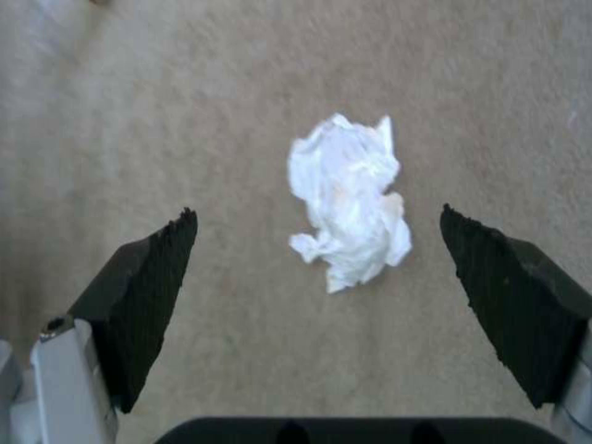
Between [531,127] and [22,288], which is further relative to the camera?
[22,288]

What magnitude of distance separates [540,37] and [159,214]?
0.354m

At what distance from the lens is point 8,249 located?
0.447 metres

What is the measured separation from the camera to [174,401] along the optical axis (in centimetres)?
32.1

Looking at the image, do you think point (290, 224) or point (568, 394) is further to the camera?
point (290, 224)

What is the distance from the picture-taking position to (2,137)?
1.499ft

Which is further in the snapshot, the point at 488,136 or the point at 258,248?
the point at 258,248

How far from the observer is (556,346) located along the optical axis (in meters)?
0.073

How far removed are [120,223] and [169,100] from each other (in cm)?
12.7

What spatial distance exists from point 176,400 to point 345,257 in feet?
0.744

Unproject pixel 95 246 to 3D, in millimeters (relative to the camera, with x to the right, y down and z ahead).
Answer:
(-254, 24, 375)

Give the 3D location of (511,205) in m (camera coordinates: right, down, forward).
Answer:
(0.149, -0.009, 0.208)

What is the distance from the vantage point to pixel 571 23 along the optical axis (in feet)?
0.647

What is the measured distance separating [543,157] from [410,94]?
94mm

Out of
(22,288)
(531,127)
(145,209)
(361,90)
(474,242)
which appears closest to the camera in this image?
(474,242)

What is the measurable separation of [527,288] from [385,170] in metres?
0.152

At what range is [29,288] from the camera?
426mm

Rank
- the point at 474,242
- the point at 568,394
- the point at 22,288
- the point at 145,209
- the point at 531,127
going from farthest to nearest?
the point at 22,288
the point at 145,209
the point at 531,127
the point at 474,242
the point at 568,394

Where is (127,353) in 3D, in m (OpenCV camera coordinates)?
(-0.044, 0.025, 0.077)

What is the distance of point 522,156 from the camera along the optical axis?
0.676 feet

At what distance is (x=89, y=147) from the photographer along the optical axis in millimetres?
381

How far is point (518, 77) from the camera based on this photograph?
207mm

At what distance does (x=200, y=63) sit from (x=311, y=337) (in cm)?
23.6
